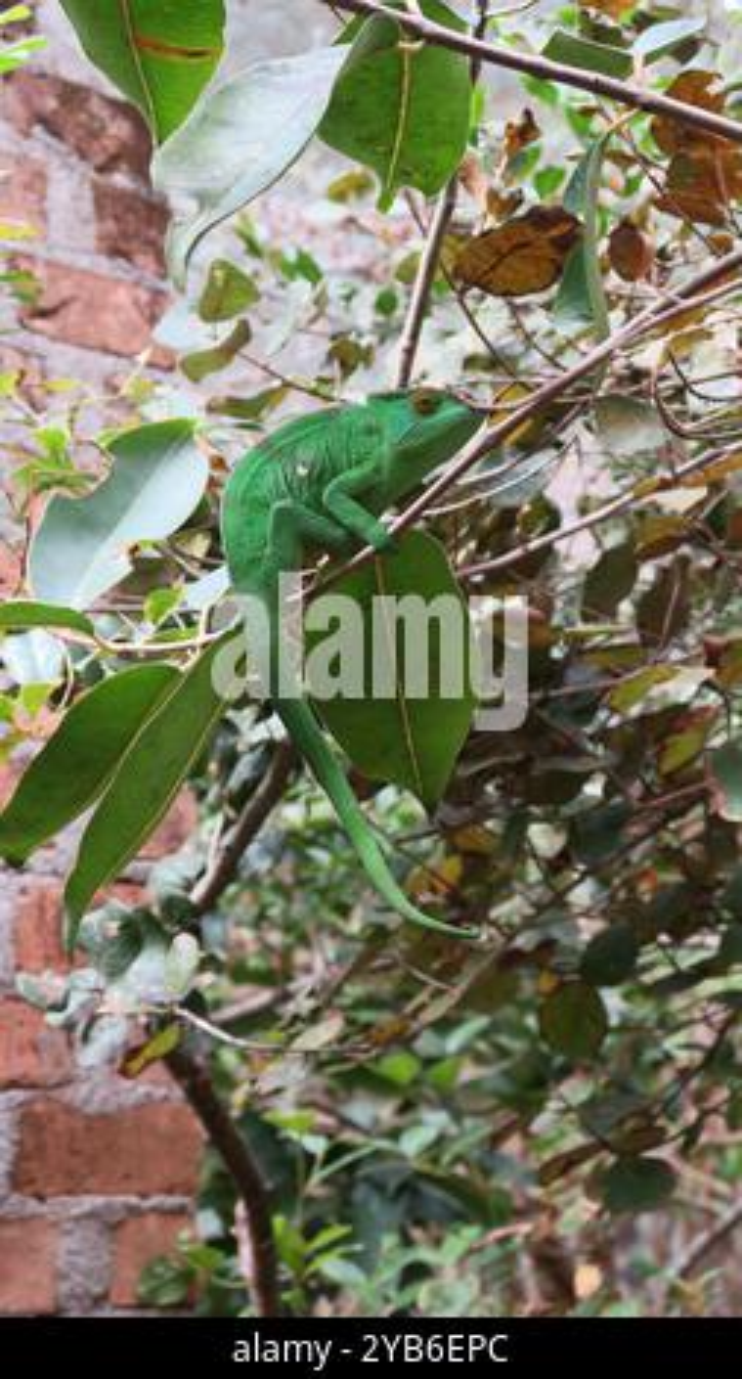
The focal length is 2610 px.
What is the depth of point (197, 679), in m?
1.58
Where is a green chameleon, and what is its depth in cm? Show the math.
Location: (335, 517)
Endpoints: (341, 412), (376, 887)
Apparent size = √((376 − 341)² + (887 − 412)²) = 476 px
Actual size ≈ 29.8 cm
Distance = focal length × actual size ÷ apparent size = 2610 × 29.8 ÷ 476 = 163.4 cm
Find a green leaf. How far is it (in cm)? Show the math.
Location: (145, 784)
Endpoints: (68, 943), (227, 638)
Apparent size = √((227 − 68)² + (943 − 638)²) = 344 px
Actual size ≈ 21.3 cm
Distance = focal length × actual size ÷ apparent size = 2610 × 21.3 ÷ 344 = 161.6 cm
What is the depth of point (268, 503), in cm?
162.3
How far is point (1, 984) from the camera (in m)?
2.33
